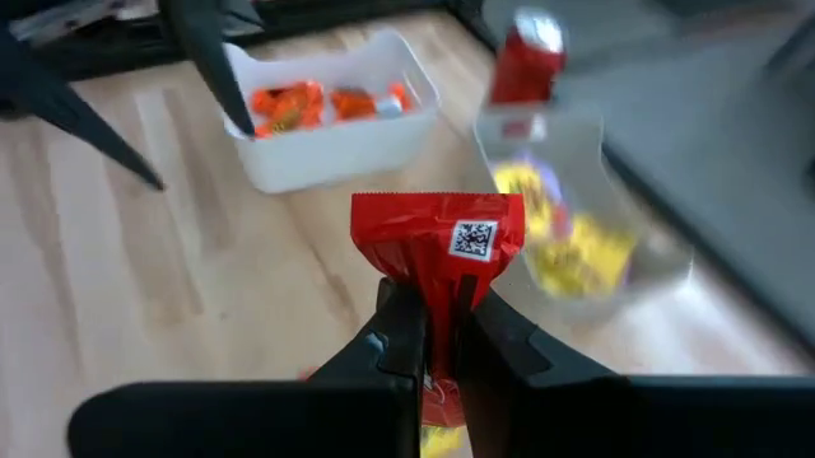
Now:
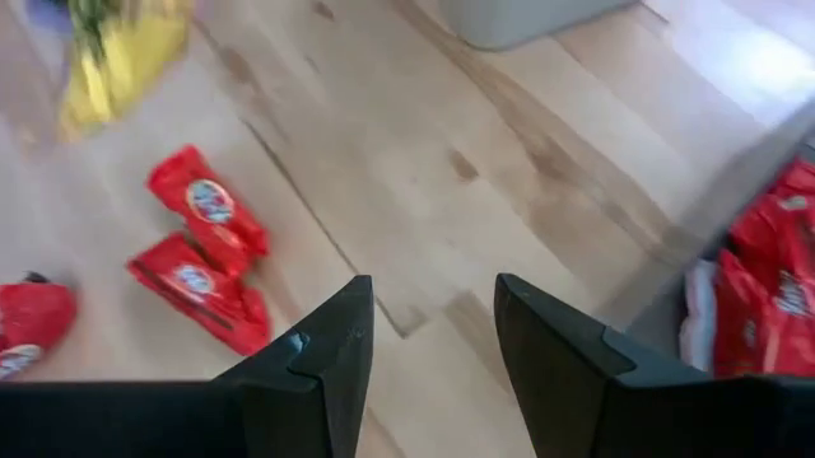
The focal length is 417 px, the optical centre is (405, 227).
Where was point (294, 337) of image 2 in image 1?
on the gripper
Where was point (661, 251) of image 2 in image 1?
out of view
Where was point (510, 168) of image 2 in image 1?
hidden
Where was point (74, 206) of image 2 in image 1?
hidden
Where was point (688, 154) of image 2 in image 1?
hidden
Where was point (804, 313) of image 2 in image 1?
out of view
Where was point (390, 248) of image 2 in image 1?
out of view
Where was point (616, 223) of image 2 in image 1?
out of view
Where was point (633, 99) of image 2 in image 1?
hidden
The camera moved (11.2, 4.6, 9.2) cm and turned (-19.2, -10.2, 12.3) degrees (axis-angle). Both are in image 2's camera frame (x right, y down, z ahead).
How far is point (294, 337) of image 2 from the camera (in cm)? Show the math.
Same point in image 1: it moves with the camera, so can't triangulate
Depth ≈ 7.1 cm
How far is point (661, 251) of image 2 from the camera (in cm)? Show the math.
Same point in image 1: out of view, so can't triangulate
Depth ≈ 20.7 cm
